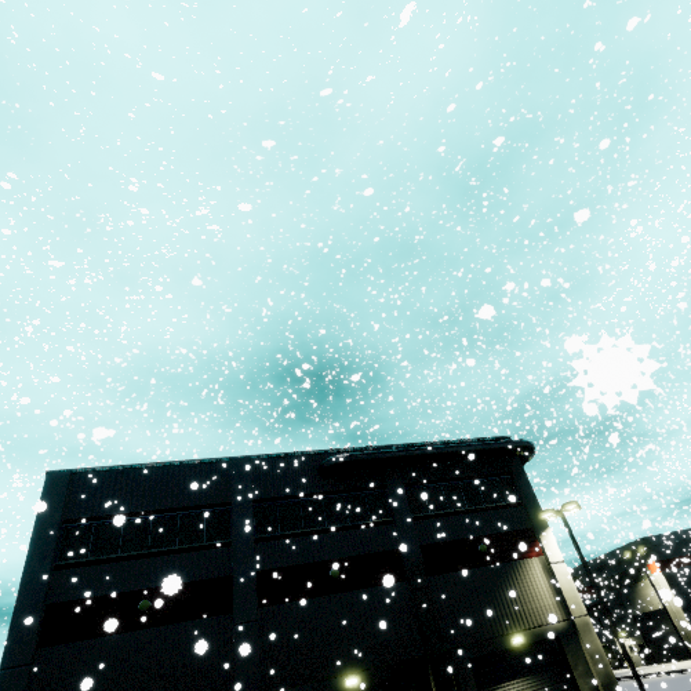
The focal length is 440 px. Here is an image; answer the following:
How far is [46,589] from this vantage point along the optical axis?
58.9 ft

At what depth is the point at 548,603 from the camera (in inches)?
846

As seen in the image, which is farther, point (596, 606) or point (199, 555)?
point (596, 606)

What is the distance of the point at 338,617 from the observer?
63.6 feet

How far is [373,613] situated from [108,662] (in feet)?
34.7

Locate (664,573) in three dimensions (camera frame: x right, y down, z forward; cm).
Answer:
(3334, 2401, 4390)

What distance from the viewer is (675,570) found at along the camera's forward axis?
6674 mm

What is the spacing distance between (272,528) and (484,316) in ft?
66.3

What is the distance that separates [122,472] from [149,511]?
2.44 m

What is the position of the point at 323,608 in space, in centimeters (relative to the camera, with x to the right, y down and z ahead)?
(-92, 1182, 1949)

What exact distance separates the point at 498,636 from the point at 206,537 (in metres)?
14.3

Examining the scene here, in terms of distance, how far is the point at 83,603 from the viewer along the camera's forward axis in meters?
18.1

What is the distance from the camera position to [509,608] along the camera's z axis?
2096cm

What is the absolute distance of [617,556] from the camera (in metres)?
49.0

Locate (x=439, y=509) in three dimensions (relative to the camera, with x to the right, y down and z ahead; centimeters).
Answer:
(519, 910, 2369)

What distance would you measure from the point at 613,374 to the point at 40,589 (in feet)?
76.2

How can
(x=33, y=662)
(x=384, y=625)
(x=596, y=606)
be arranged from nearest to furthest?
1. (x=384, y=625)
2. (x=33, y=662)
3. (x=596, y=606)

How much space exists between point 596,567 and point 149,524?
53995 mm

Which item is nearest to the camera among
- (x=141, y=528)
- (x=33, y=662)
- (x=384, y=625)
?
(x=384, y=625)

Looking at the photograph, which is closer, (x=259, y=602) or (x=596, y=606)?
(x=259, y=602)

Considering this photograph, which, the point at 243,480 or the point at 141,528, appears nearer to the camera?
the point at 141,528

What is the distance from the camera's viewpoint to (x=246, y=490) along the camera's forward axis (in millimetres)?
22006

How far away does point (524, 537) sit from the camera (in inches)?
925
